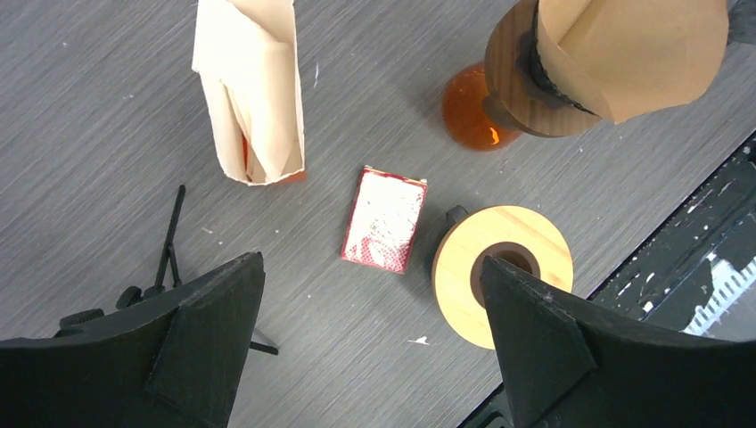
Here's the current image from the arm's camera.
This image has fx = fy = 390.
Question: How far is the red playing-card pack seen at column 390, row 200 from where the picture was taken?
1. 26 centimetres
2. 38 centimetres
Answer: 2

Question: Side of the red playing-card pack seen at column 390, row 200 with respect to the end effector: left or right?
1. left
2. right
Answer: 2

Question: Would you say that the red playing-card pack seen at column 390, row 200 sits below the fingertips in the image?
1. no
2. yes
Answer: 1

